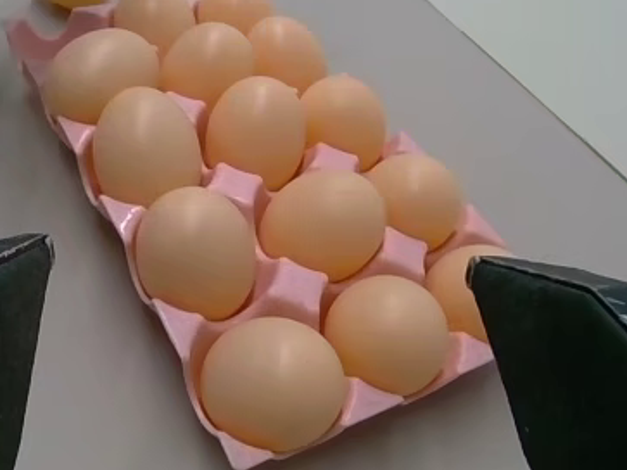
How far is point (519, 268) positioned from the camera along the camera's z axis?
94mm

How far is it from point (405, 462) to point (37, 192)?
17.1 cm

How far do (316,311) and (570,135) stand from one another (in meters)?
0.241

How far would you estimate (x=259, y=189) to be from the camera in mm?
250

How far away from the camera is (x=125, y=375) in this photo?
22.1 centimetres

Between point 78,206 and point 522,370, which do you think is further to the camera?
point 78,206

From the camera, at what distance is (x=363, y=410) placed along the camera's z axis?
20.6cm

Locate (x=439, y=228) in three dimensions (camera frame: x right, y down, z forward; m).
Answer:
(0.046, -0.002, 0.264)

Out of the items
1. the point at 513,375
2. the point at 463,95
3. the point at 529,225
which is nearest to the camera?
the point at 513,375

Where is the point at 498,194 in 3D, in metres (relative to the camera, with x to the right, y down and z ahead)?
(0.088, -0.020, 0.344)

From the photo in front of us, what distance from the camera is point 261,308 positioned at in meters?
0.220

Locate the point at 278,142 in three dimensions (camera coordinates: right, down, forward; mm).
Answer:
(-13, -35, 258)

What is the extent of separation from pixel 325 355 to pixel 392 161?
9.6cm

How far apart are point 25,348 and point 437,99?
0.335 metres

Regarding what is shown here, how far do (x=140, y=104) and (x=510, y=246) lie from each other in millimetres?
178

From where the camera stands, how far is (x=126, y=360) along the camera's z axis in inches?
8.87

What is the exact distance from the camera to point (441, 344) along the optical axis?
22.2 centimetres

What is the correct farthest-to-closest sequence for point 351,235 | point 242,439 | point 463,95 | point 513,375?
point 463,95, point 351,235, point 242,439, point 513,375

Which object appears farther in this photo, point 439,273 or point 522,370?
point 439,273

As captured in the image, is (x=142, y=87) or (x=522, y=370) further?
(x=142, y=87)

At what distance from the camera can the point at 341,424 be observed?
0.661 ft

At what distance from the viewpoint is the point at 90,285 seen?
0.242 meters

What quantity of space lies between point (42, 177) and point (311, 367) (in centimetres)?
14.9
